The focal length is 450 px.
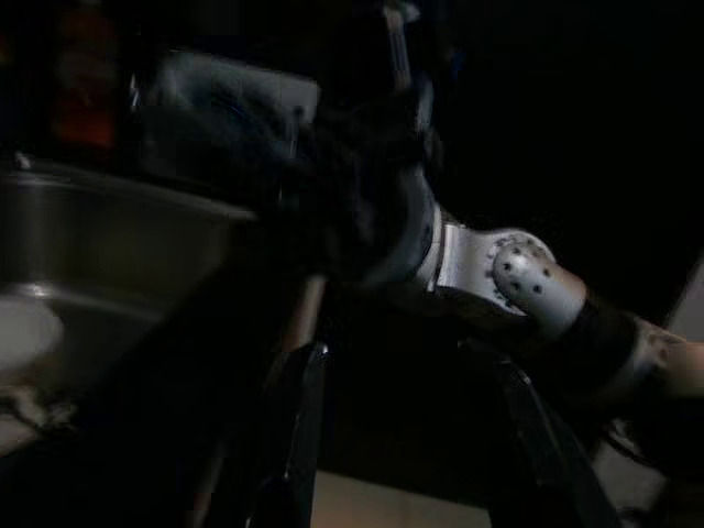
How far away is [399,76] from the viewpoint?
19.6cm

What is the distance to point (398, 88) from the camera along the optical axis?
0.196m

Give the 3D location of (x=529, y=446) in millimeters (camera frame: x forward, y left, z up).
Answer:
(71, -28, -29)

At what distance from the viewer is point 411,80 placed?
198 millimetres

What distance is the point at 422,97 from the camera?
19.4 centimetres

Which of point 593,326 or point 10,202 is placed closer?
point 593,326

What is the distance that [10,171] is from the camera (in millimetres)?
569

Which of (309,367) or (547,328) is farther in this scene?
(547,328)

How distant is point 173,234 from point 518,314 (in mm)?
514

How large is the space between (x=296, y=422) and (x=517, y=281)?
19.6 cm

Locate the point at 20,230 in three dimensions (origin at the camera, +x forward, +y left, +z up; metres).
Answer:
(0.572, 0.439, 0.049)

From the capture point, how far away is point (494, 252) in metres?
0.249

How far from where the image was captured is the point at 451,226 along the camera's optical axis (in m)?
0.246

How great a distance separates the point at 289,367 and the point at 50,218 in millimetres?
642

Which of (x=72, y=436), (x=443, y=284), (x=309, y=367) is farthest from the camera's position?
(x=443, y=284)

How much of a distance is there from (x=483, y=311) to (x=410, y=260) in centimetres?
6.5

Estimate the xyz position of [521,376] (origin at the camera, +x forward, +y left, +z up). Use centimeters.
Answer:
(8.9, -3.4, -2.2)

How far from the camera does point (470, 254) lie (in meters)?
0.249

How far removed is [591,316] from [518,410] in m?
0.205

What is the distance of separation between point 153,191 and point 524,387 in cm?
63.2

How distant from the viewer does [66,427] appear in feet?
0.631

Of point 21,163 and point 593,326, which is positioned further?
point 21,163

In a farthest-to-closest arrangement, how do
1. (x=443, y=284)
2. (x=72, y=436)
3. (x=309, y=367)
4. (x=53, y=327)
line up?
(x=53, y=327)
(x=443, y=284)
(x=72, y=436)
(x=309, y=367)
